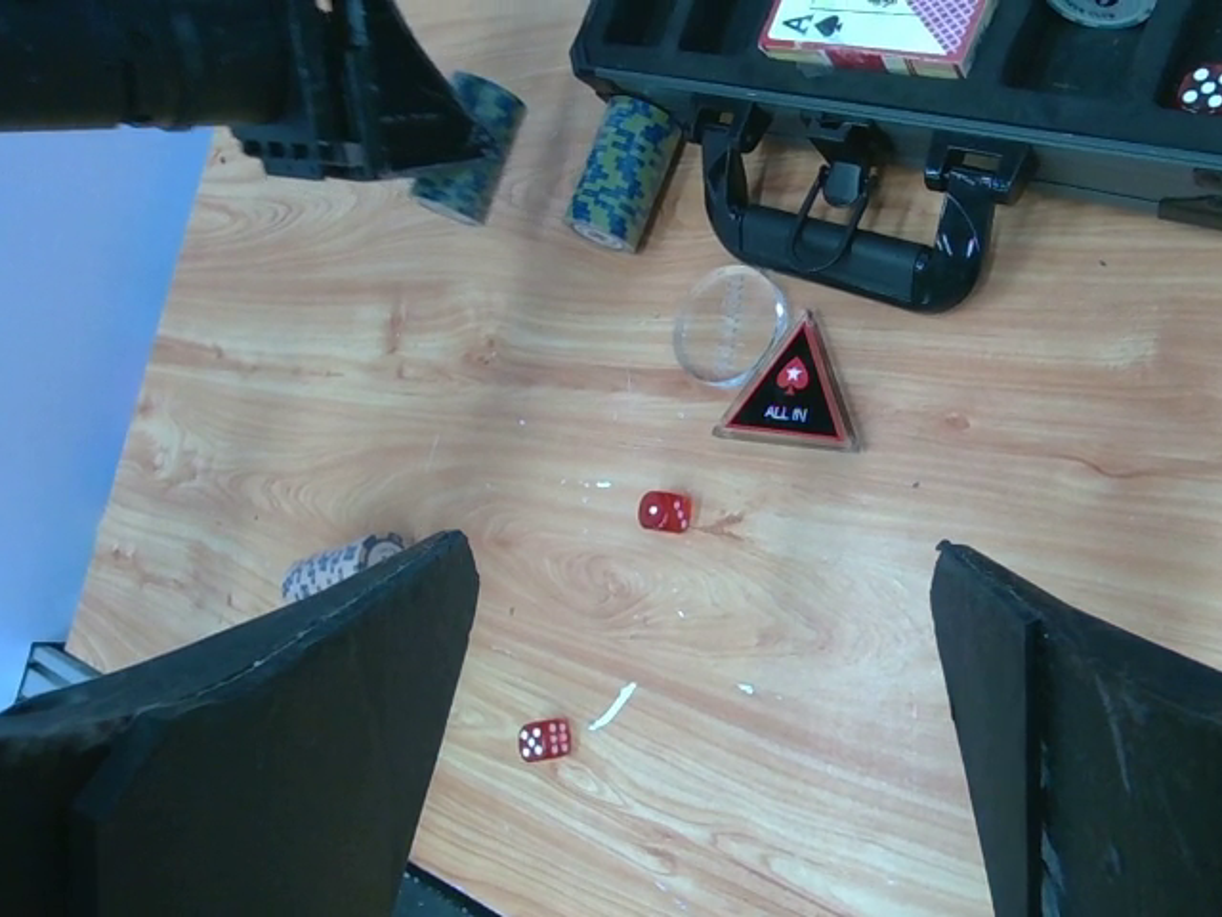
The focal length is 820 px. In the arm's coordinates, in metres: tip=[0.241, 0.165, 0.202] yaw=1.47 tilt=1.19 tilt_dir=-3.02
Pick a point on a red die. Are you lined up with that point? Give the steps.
Red die: at (1209, 94)
Going straight down, the gripper lands at: (969, 613)
Gap right in the picture ~ 0.101 m
Gap up in the picture ~ 0.153 m
Picture right, in the arm's axes = (cos(yaw), sin(yaw)) = (cos(1.47), sin(1.47)) = (0.101, 0.995)
Picture up, in the arm's axes = (-sin(yaw), cos(yaw)) = (-0.995, 0.101)
Move = gap right * picture right + gap up * picture up = 0.101 * (0.101, 0.995) + 0.153 * (-0.995, 0.101) = (-0.142, 0.116) m
New position = tip + move = (0.241, 0.165) + (-0.142, 0.116) = (0.099, 0.281) m
Length of the move = sqrt((-0.142)**2 + 0.116**2) = 0.183 m
Lined up (within 0.02 m)? 0.183 >= 0.02, so no
